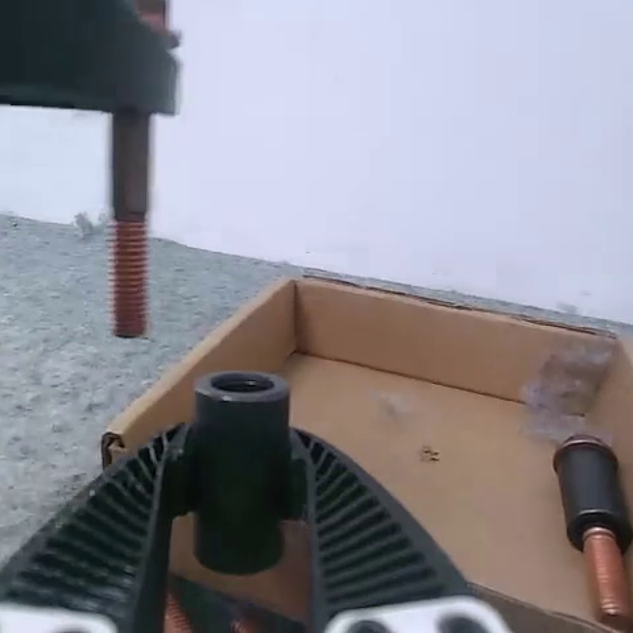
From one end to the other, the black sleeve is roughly 4.0 centimeters.
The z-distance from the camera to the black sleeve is 11.0 centimeters.
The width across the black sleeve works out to 1.9 centimeters.
